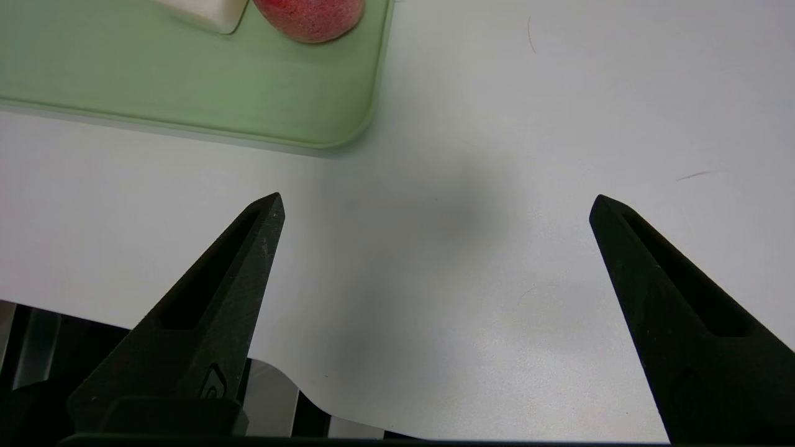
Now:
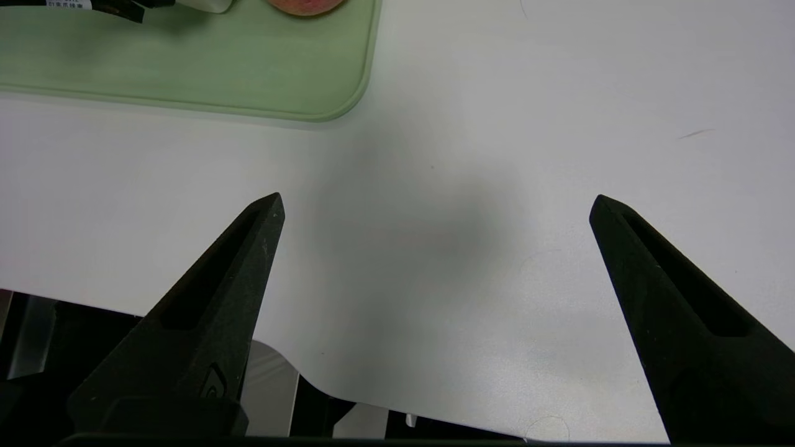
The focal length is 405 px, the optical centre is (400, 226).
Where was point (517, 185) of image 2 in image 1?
[516, 219]
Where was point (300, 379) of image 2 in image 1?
[300, 395]
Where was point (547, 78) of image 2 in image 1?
[549, 114]
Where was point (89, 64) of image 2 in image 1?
[94, 81]
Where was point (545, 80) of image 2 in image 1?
[547, 116]
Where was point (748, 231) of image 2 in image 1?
[735, 272]
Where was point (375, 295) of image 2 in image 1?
[376, 322]
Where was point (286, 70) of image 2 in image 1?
[291, 95]
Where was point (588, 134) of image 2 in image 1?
[586, 172]
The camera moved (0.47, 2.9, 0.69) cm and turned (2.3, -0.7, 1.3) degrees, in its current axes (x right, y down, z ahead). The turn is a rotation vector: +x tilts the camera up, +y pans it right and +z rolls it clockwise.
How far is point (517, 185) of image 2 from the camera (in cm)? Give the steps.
In image 1: (516, 219)
Lens distortion: small
Corrected for the turn = (516, 219) rotated by (-2.3, 0.7, -1.3) degrees = (521, 233)
Parallax in y = 233 − 185 = 48 px
Pixels from centre = 233 − 226 = 7 px
Depth = (focal length × move down − pixels from centre × move ahead) / parallax = (405 × 2.9 − 7 × 0.69) / 48 = (1174.5 − 4.83) / 48 = 1169.67 / 48 = 24.4 cm
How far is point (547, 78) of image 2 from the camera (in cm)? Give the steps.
In image 1: (549, 114)
Lens distortion: small
Corrected for the turn = (549, 114) rotated by (-2.3, 0.7, -1.3) degrees = (551, 127)
Parallax in y = 127 − 78 = 49 px
Pixels from centre = 127 − 226 = -99 px
Depth = (focal length × move down − pixels from centre × move ahead) / parallax = (405 × 2.9 − (-99) × 0.69) / 49 = (1174.5 − (-68.31)) / 49 = 1242.81 / 49 = 25.4 cm
